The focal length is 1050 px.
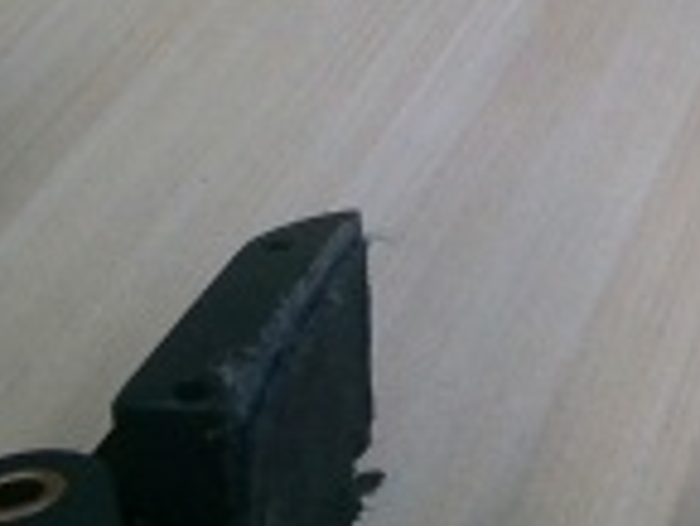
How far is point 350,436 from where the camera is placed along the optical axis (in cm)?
9.6

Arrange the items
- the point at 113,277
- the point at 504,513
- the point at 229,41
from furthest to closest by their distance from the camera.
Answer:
the point at 229,41
the point at 113,277
the point at 504,513

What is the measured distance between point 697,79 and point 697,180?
2.0cm

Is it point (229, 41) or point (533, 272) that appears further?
point (229, 41)

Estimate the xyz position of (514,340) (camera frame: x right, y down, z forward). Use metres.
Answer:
(0.023, 0.011, 0.144)

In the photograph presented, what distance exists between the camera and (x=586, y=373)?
13.9 cm

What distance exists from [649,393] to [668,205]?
0.031 m

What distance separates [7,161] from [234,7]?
0.043m

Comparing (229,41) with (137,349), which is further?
(229,41)

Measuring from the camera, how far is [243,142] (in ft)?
0.548

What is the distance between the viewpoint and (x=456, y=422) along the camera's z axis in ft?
0.455

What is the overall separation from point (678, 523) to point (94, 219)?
93 millimetres

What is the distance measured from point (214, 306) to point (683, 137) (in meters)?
0.099

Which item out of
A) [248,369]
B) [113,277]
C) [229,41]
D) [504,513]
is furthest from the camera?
[229,41]

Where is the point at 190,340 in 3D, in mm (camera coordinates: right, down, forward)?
(-11, 5, 80)

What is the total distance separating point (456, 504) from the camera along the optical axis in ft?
0.437

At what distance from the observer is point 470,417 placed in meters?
0.139

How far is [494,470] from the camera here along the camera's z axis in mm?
135

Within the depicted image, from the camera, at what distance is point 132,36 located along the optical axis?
181 millimetres

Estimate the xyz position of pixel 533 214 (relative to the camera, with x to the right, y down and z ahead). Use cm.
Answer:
(2.7, -0.7, 15.4)

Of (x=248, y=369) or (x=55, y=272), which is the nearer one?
(x=248, y=369)

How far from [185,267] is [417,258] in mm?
32

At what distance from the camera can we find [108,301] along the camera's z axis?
15.5 centimetres
